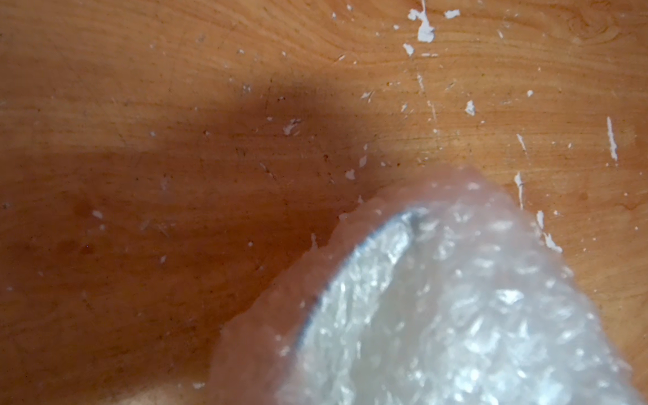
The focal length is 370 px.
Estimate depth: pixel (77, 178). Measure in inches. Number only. 4.0
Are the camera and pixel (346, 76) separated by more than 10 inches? No.
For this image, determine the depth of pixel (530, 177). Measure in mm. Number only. 231
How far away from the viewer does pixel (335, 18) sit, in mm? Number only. 153
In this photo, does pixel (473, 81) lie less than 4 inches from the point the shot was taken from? No.
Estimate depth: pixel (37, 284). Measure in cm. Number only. 9.6
